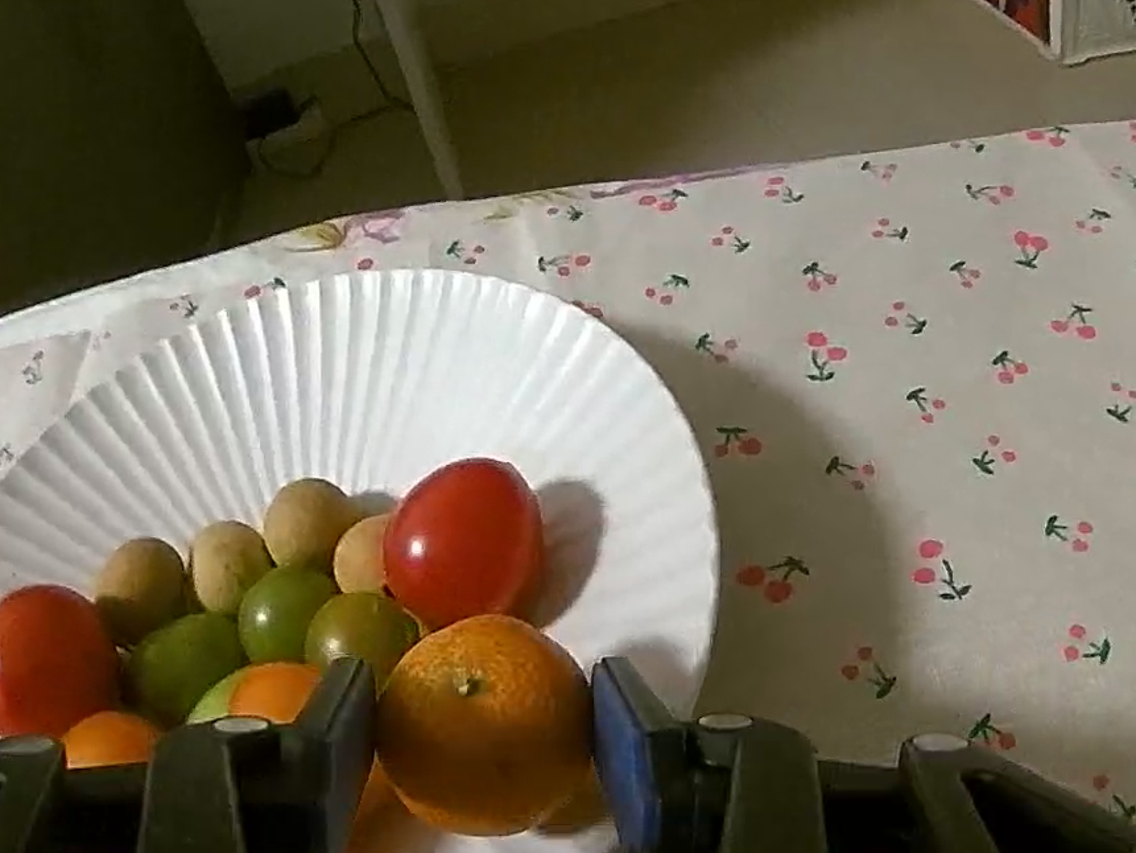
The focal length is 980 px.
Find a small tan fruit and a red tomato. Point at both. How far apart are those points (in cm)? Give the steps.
Small tan fruit: at (227, 555), depth ≈ 24.4 cm
Red tomato: at (462, 536), depth ≈ 20.1 cm
Offset across the image ≈ 6.2 cm
Depth offset = 24.4 − 20.1 = 4.3 cm
Straight-line distance = √(offset across the image² + depth offset²) = √(6.2² + 4.3²) = 7.5 cm
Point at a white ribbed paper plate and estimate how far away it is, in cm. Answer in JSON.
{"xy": [367, 382], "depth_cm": 27.4}
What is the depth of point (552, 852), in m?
0.161
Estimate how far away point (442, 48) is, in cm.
120.5
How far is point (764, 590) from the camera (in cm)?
23.1
